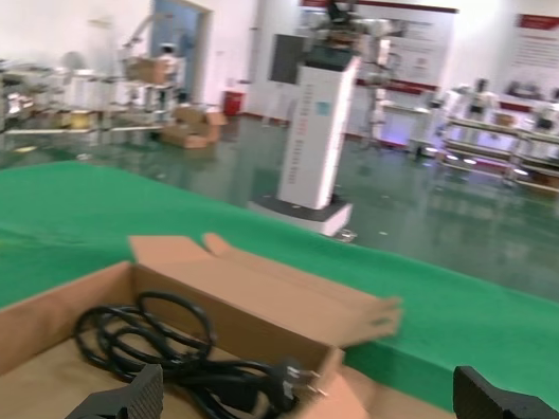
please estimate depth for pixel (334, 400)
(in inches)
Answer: 12.2 in.
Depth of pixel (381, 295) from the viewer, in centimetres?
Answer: 57.5 cm.
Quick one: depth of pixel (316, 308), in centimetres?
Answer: 48.6 cm.
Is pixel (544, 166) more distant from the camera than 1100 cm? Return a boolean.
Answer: False
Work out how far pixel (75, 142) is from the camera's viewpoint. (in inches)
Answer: 175.5 in.
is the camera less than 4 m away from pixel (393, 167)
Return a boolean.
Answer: False
